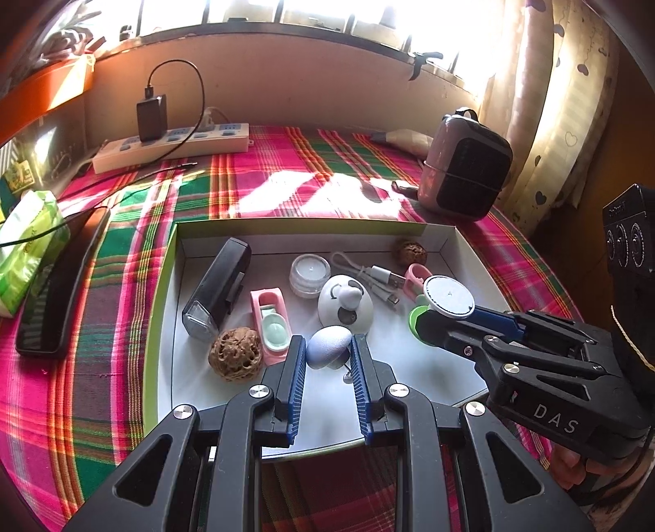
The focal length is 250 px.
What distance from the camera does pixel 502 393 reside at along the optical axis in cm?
7.3

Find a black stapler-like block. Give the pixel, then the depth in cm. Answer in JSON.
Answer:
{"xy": [219, 287], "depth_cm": 13.4}

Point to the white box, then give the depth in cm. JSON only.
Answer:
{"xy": [162, 295], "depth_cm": 12.0}

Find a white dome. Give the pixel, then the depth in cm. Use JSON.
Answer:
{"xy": [344, 305], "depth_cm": 15.0}

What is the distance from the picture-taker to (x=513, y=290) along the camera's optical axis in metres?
0.239

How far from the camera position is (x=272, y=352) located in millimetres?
122

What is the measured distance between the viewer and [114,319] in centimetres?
12.8

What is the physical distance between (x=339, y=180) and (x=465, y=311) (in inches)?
9.17

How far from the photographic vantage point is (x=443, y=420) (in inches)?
2.57

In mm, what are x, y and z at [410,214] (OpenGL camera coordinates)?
(99, 76, -283)

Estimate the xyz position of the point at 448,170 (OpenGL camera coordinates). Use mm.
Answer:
(138, 123, -245)

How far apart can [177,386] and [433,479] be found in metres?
0.131

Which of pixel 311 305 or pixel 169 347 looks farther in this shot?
pixel 311 305

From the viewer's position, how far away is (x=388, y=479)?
10.5 centimetres

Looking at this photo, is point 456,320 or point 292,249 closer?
point 456,320

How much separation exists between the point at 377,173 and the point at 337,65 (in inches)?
10.48

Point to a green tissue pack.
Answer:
(27, 246)

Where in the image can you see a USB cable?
(375, 278)

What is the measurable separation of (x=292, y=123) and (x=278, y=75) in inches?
4.33

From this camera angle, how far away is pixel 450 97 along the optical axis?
44.7cm

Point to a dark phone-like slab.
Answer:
(62, 282)

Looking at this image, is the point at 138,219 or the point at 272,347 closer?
the point at 272,347

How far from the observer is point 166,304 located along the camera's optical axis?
0.125m
